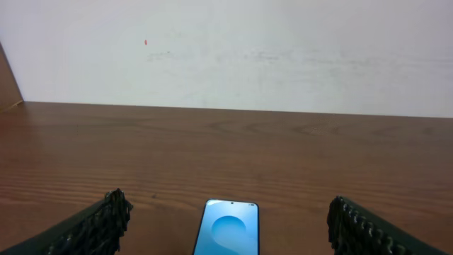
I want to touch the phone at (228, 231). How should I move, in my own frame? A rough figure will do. Relative to the gripper's fingertips, the phone at (228, 231) is positioned 0.00 m to the right, 0.17 m down and 0.13 m forward.
